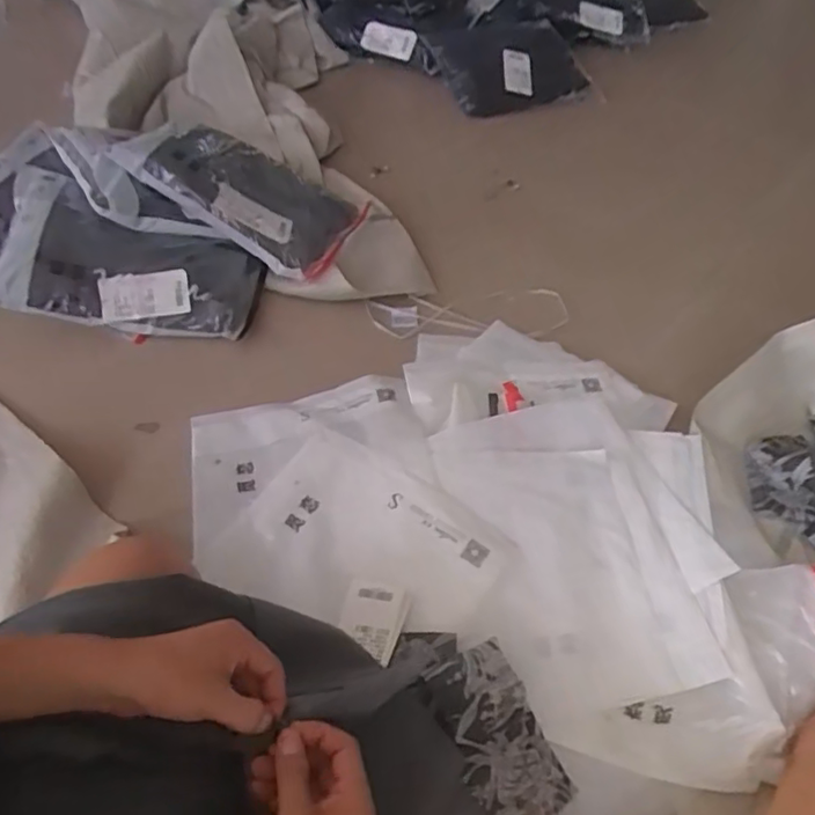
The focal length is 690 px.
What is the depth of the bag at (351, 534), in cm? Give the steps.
Edge pixels: (212, 541), (489, 635)
True span ≈ 33.4 cm
Span in the image = √((489 − 212)² + (635 − 541)²) = 293 px
Depth = focal length × true span / span in the image = 690 × 33.4 / 293 = 78.7 cm
